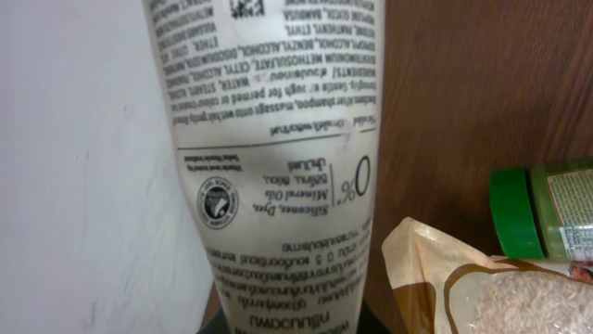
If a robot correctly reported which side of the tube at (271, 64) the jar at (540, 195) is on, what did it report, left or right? right
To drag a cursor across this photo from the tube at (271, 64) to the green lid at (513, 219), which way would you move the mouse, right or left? right
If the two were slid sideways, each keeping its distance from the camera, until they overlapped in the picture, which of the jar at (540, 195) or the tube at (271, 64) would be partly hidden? the jar
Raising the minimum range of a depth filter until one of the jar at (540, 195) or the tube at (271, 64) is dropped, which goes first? the tube
